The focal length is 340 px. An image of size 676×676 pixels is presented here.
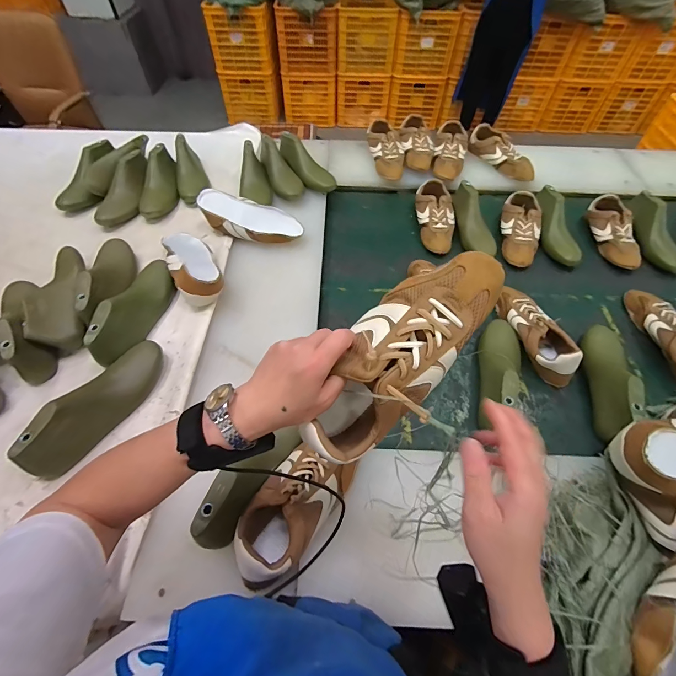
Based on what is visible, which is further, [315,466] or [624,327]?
[624,327]

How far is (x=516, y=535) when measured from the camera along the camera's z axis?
241mm

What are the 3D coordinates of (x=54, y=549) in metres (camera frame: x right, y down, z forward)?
(-0.201, 0.150, 0.244)

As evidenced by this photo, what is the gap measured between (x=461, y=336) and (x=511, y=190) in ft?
3.103

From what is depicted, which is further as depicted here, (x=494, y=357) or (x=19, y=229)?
(x=19, y=229)

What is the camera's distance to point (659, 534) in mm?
504

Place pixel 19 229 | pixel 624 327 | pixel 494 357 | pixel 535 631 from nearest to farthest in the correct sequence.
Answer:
1. pixel 535 631
2. pixel 494 357
3. pixel 624 327
4. pixel 19 229

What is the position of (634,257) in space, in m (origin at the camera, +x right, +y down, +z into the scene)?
(0.776, -0.211, 0.896)

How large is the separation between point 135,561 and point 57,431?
0.239 meters

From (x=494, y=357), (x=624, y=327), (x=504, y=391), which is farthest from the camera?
(x=624, y=327)

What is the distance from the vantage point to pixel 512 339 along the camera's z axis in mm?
738

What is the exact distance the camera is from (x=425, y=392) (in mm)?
341

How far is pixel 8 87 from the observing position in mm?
1755

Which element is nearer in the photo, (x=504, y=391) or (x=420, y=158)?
(x=504, y=391)

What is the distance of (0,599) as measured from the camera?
206mm

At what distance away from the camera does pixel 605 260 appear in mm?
956

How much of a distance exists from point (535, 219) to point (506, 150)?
28.9 cm

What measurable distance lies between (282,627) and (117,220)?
1021 mm

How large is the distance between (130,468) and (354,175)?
3.453ft

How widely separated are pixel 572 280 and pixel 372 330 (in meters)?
0.827

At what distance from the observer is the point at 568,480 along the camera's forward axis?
21.93 inches

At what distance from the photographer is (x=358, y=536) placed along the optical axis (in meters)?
0.511

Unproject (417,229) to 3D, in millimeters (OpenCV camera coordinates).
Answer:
(235, -321, 1016)
